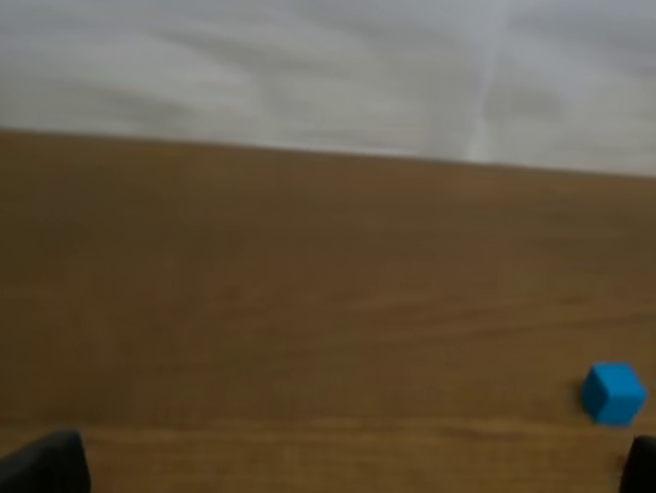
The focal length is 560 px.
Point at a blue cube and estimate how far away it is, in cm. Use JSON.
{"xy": [613, 394], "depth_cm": 33.8}
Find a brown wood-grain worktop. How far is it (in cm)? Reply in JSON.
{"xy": [241, 298], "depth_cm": 40.6}
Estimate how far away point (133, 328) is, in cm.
36.3
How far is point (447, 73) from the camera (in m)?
0.608
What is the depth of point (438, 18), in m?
0.573
